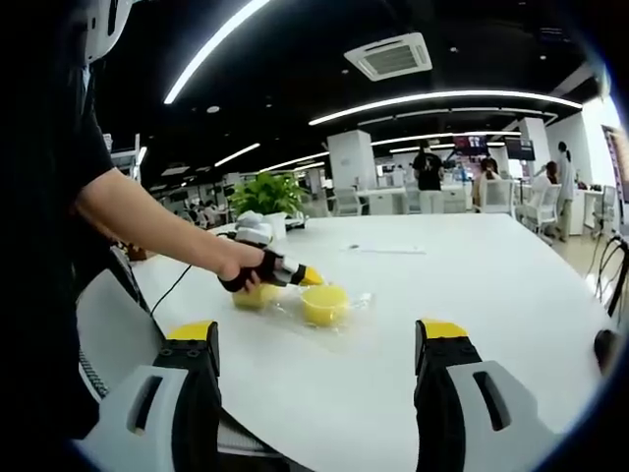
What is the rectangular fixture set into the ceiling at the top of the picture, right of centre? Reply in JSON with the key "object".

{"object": "air conditioning vent"}

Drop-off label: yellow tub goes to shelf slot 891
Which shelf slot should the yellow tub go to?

Slot 891

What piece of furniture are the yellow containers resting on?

The yellow containers are on a white table.

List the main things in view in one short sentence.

There is a white table, a green plant, yellow containers, a person's arm, gripper jaws with yellow tips, chairs, ceiling lights and people in the background.

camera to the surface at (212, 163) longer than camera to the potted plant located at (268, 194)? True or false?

True

